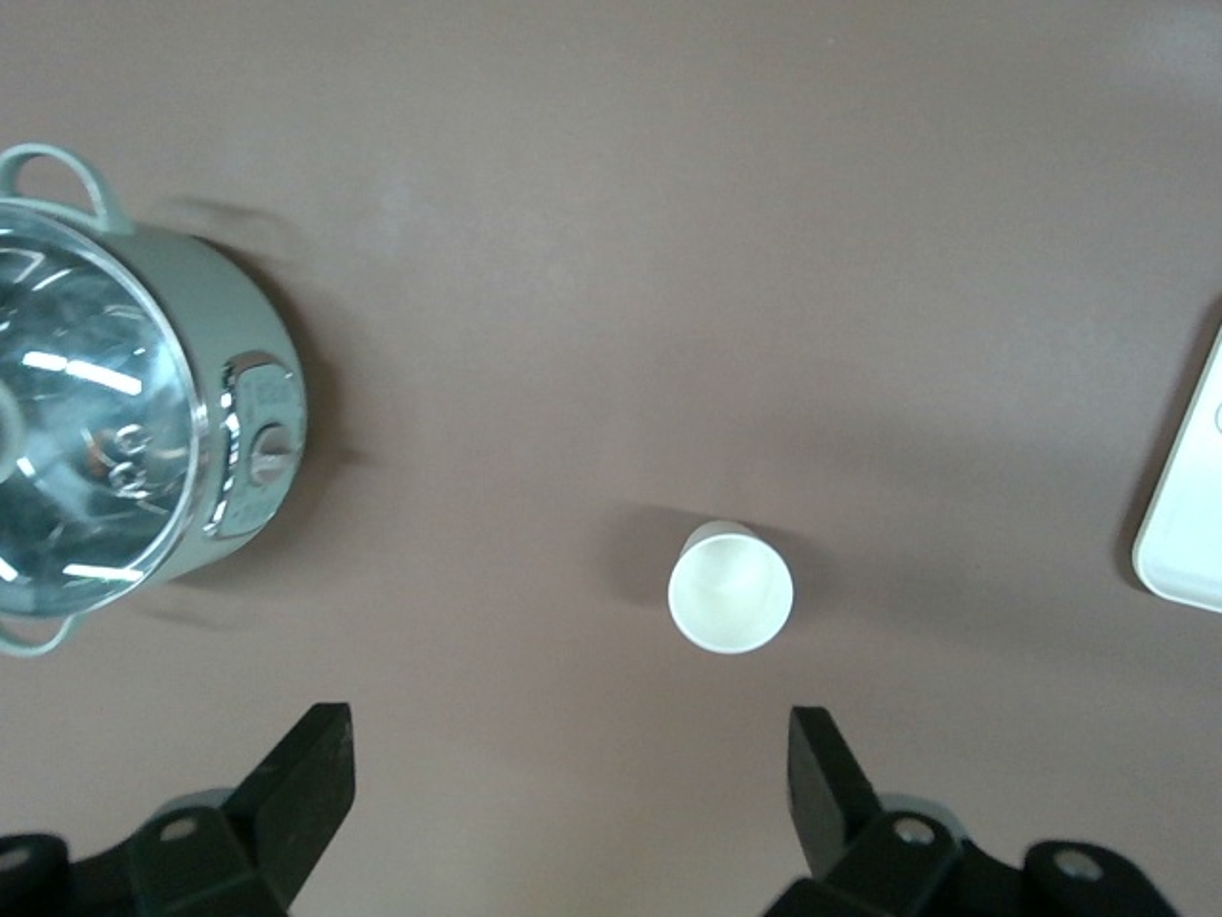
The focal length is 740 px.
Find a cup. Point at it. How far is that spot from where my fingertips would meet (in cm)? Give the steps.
Where the fingertips would meet: pixel (570, 746), depth: about 16.4 cm
Cup: pixel (732, 583), depth: about 48.9 cm
Forward = object depth - fingertip depth = 48.9 - 16.4 = 32.5 cm
Right of the fingertips: about 8.6 cm
Down from the fingertips: about 1.5 cm
Straight-line distance = sqrt(forward^2 + right^2 + down^2) = sqrt(32.5^2 + 8.6^2 + 1.5^2) = 33.7 cm
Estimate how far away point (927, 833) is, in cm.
10.3
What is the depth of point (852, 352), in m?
0.512
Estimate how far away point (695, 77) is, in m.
0.489
